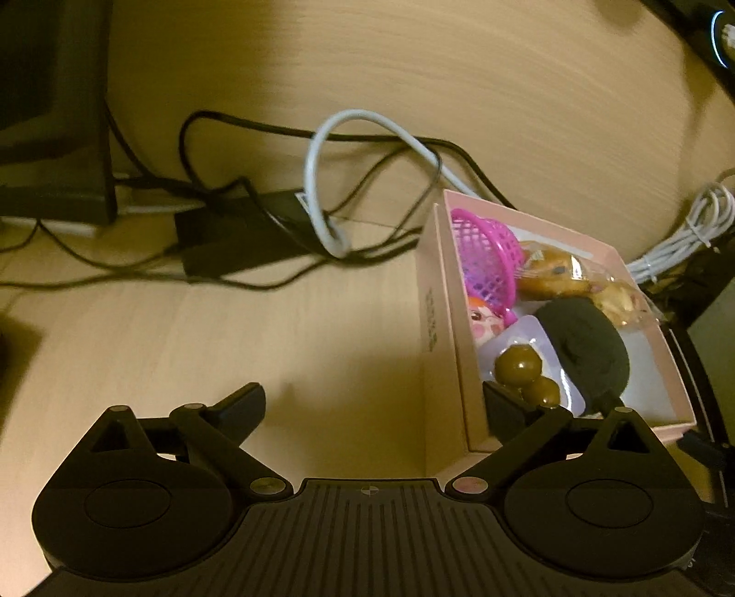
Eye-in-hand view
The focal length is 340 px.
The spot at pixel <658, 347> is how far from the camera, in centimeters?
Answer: ~21.1 cm
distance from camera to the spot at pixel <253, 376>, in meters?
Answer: ~0.196 m
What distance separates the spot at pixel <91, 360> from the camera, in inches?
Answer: ~6.6 in
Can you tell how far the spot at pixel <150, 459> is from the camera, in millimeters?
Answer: ~61 mm
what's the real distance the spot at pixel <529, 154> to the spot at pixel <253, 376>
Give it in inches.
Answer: ~11.0 in
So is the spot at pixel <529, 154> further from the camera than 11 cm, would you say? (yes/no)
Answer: yes
